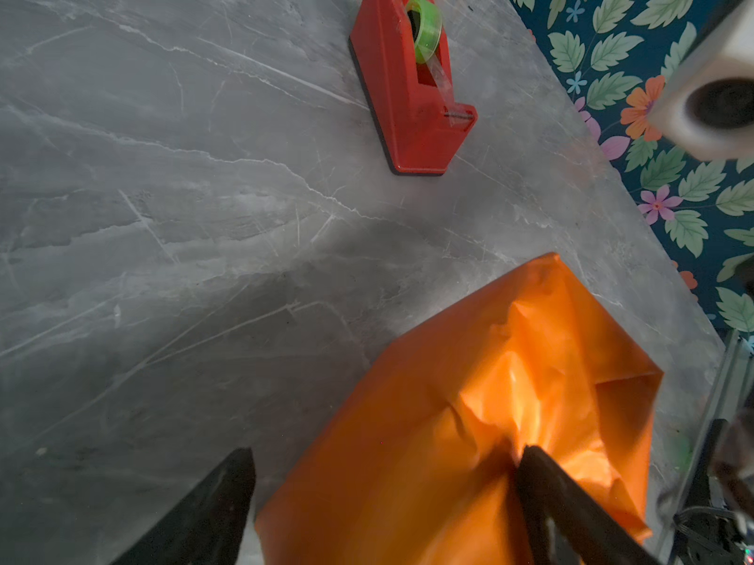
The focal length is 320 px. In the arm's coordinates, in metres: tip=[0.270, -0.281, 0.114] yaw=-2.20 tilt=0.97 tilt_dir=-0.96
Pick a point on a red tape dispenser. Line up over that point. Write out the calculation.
Red tape dispenser: pixel (398, 40)
Going straight down, the gripper lands at: (392, 461)
Gap right in the picture ≈ 0.022 m
Gap up in the picture ≈ 0.259 m
Picture right, in the arm's axes = (cos(yaw), sin(yaw)) = (cos(-2.20), sin(-2.20)) = (-0.589, -0.808)
Picture up, in the arm's axes = (-sin(yaw), cos(yaw)) = (0.808, -0.589)
Move = gap right × picture right + gap up × picture up = 0.022 × (-0.589, -0.808) + 0.259 × (0.808, -0.589) = (0.196, -0.170) m
New position = tip + move = (0.270, -0.281) + (0.196, -0.170) = (0.466, -0.451) m
Distance to move = √(0.196² + (-0.170)²) = 0.259 m
Lined up to begin with (within 0.02 m)? 0.259 ≥ 0.02, so no
